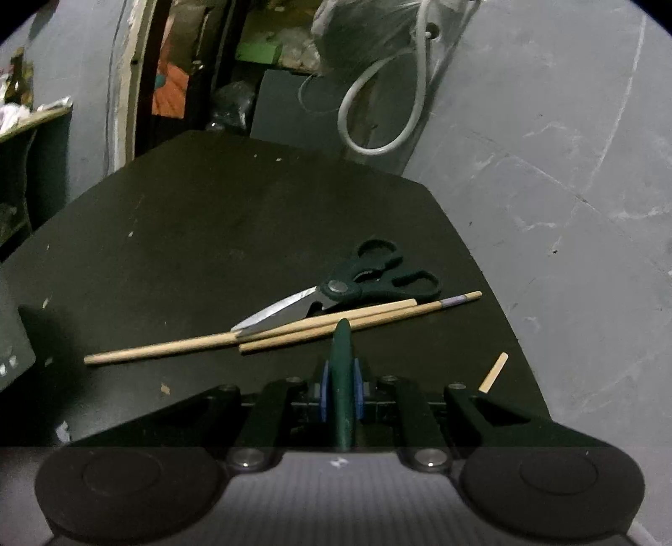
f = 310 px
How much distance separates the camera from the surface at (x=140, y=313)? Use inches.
6.8 in.
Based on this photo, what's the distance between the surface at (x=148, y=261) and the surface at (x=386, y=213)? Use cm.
29.8 cm.
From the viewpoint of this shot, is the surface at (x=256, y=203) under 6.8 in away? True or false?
False.
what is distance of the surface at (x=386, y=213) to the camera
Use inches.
15.9 in.
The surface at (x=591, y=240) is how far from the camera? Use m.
0.204 m.
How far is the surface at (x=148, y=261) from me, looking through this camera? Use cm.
21.0 cm.
